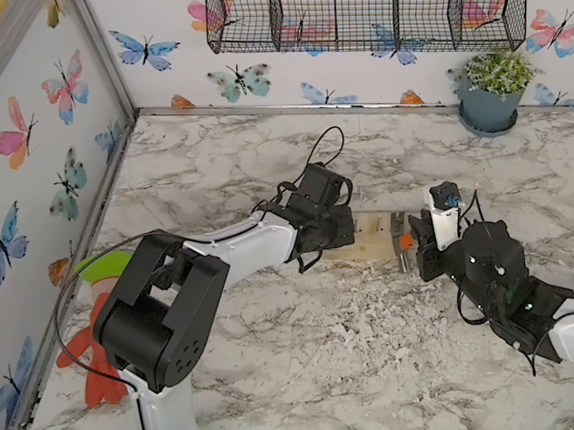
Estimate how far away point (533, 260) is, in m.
0.987
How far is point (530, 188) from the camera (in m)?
1.097
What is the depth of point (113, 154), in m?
1.221
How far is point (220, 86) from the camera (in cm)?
122.9
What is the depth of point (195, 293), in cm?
49.8
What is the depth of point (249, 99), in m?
1.258
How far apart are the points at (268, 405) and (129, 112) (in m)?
0.760
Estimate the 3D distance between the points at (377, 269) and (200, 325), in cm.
51.8
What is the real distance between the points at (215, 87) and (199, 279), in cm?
80.2
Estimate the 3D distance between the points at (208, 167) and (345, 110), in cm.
35.0
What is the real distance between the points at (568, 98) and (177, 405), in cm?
106.4
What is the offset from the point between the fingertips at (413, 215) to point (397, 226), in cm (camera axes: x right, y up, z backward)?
-1.5, -3.3, -12.7
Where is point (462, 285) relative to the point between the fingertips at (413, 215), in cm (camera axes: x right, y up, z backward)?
5.1, -7.9, 13.0
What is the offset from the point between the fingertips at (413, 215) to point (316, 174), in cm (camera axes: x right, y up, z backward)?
-14.8, 6.5, 5.2
